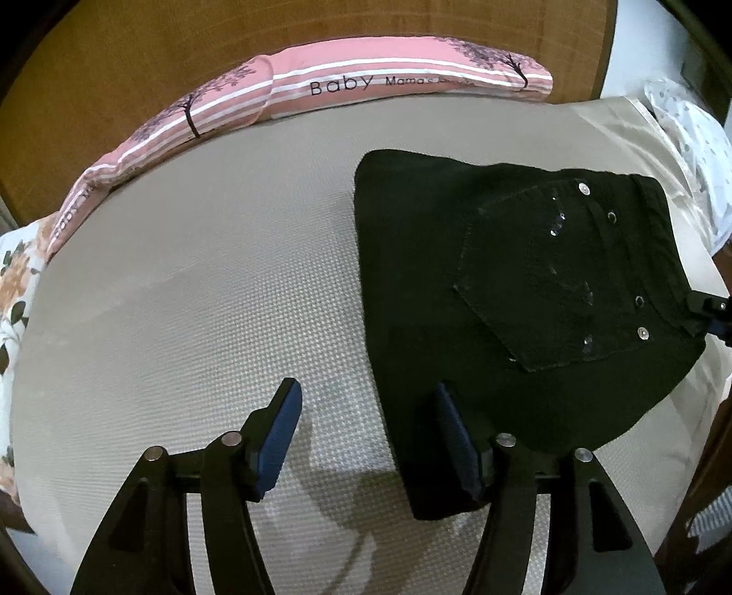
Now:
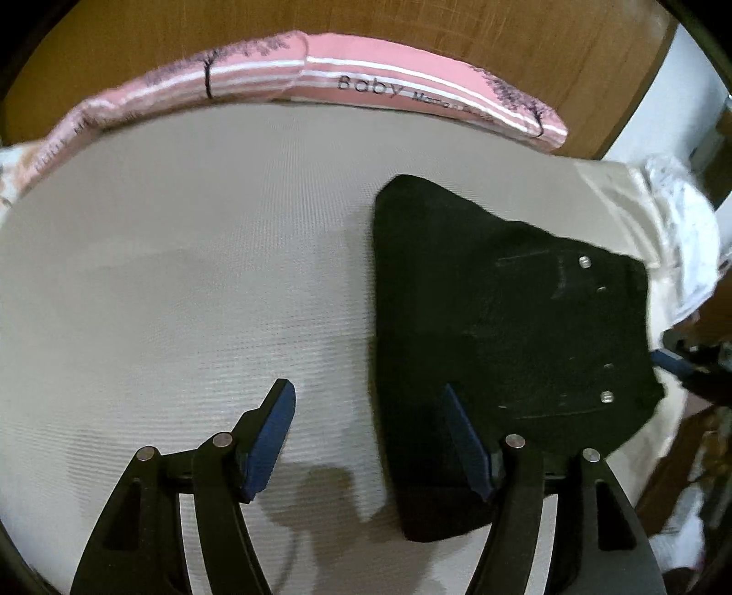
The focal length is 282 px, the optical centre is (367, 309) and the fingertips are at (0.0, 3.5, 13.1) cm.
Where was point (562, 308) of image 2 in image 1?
[563, 241]
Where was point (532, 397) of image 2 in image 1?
[545, 346]
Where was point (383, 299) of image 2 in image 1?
[362, 268]
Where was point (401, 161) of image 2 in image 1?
[381, 143]
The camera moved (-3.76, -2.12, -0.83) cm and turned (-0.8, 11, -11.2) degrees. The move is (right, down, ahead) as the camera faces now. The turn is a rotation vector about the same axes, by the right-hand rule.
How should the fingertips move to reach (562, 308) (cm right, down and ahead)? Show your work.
In image 1: (563, 241)
Lens distortion: large, but it has little effect on this depth
With the camera's turn undone = (563, 241) rotated by (0.8, -11, 11.2) degrees = (500, 275)
Disparity in x = 500 - 562 = -62 px
Pixels from centre = 500 - 367 = 133 px
Depth = (focal length * move right - pixels from centre * move ahead) / disparity = (282 * (-3.76) - 133 * (-0.83)) / (-62) = (-1060.32 - (-110.39)) / (-62) = -949.93 / (-62) = 15.3 cm
Right of the camera ~ 12.8 cm
Down from the camera ~ -0.1 cm
From the fingertips = (right, down, depth) - fingertips = (12.8, -0.1, 15.3) - (0.0, 3.5, 13.1) = (12.8, -3.6, 2.2) cm
Between the fingers? no
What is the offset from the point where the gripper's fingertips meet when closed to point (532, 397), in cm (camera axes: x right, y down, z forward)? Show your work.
In image 1: (545, 346)
Lens distortion: too large to triangulate
Estimated depth ~ 13.7 cm
Right of the camera ~ 9.6 cm
Down from the camera ~ 5.1 cm
From the fingertips = (right, down, depth) - fingertips = (9.6, 5.1, 13.7) - (0.0, 3.5, 13.1) = (9.6, 1.6, 0.6) cm
Between the fingers? no
